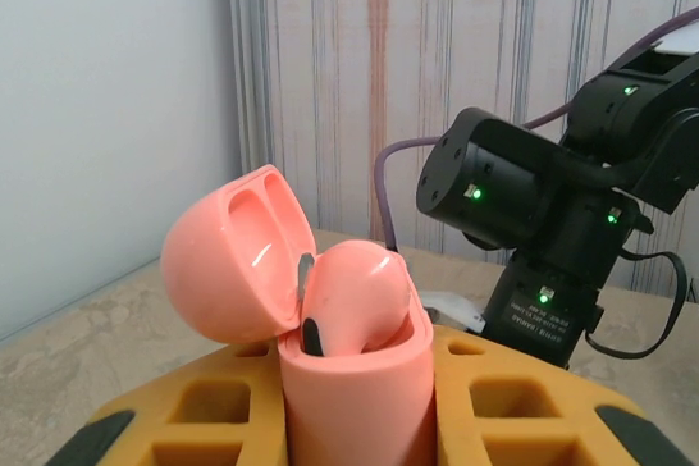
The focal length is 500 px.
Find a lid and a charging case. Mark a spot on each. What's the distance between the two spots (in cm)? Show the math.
Lid: pixel (233, 260), depth ≈ 6.5 cm
Charging case: pixel (355, 375), depth ≈ 5.8 cm
Gap in the image plane ≈ 2.0 cm
Depth gap = 6.5 − 5.8 = 0.7 cm
Total distance = √(gap in the image plane² + depth gap²) = √(2.0² + 0.7²) = 2.1 cm
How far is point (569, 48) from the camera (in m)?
0.681
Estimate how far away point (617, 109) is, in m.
0.279
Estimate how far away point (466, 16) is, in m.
0.732
